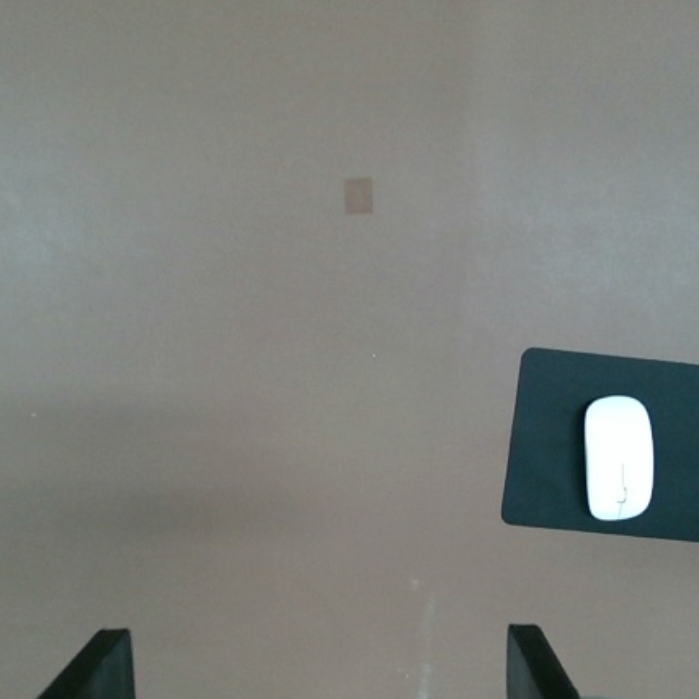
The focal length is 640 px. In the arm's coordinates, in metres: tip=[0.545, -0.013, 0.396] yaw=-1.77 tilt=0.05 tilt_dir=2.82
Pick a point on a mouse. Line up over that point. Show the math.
Mouse: at (616, 425)
Spot straight below the gripper: (354, 405)
Error right in the image ~ 0.226 m
Error up in the image ~ -0.020 m
Image right, in the arm's axes = (cos(yaw), sin(yaw)) = (cos(-1.77), sin(-1.77)) = (-0.198, -0.980)
Image up, in the arm's axes = (-sin(yaw), cos(yaw)) = (0.980, -0.198)
Move = error right * image right + error up * image up = 0.226 * (-0.198, -0.980) + (-0.020) * (0.980, -0.198) = (-0.064, -0.218) m
New position = tip + move = (0.545, -0.013) + (-0.064, -0.218) = (0.481, -0.231) m
Length of the move = sqrt((-0.064)**2 + (-0.218)**2) = 0.227 m
Lined up to begin with (within 0.02 m)? 0.227 >= 0.02, so no
